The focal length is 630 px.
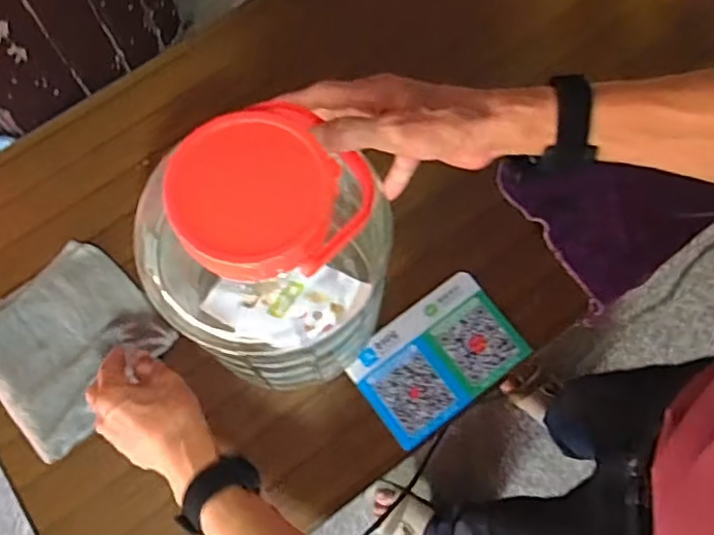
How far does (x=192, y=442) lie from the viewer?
18.00 inches

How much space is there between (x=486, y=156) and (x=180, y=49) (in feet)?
1.806

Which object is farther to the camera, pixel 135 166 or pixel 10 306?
pixel 135 166

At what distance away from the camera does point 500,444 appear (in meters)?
1.376

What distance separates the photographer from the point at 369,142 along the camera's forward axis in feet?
1.397

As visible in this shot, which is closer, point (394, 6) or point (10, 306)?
point (10, 306)

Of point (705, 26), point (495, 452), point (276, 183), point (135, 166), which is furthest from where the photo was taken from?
point (495, 452)

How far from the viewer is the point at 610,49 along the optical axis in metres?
0.875

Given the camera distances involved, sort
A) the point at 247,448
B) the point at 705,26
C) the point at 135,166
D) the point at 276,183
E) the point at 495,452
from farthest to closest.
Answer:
the point at 495,452 > the point at 705,26 > the point at 135,166 > the point at 247,448 > the point at 276,183

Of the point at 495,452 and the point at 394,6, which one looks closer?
the point at 394,6

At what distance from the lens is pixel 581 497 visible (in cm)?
74.2

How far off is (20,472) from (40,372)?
0.348 feet

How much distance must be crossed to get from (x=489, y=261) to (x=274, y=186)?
402 millimetres

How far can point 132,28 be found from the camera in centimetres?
141.6

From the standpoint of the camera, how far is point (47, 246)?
728 millimetres

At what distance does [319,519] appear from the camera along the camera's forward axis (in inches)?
25.74

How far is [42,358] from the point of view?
659 millimetres

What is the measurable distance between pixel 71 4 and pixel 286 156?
1.068 metres

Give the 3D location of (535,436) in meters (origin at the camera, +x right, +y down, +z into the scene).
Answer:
(0.387, 0.369, 1.376)

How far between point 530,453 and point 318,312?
2.885 ft

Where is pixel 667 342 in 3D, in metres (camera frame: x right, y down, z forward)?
(0.703, 0.170, 1.446)

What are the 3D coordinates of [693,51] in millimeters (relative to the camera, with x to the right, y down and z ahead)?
(451, -290, 856)

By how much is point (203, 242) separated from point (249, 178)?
0.052 meters
